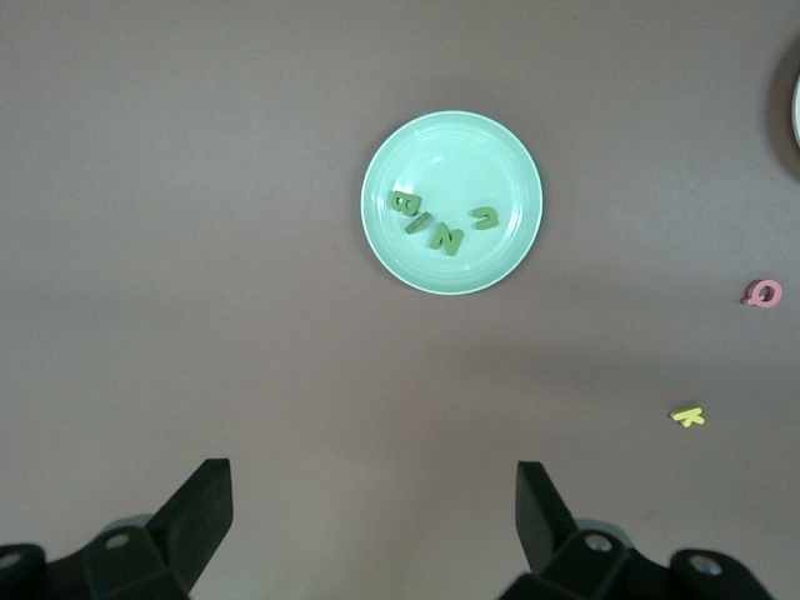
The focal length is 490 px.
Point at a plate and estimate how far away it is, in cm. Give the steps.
Pixel: (454, 163)
Opposite edges: (451, 111), (451, 294)
Apparent size = 294 − 111 = 183 px
Actual size ≈ 19.9 cm
Distance = focal length × actual size / apparent size = 490 × 19.9 / 183 = 53.3 cm
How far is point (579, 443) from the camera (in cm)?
60.6
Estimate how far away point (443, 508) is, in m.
0.63
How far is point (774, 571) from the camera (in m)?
0.62
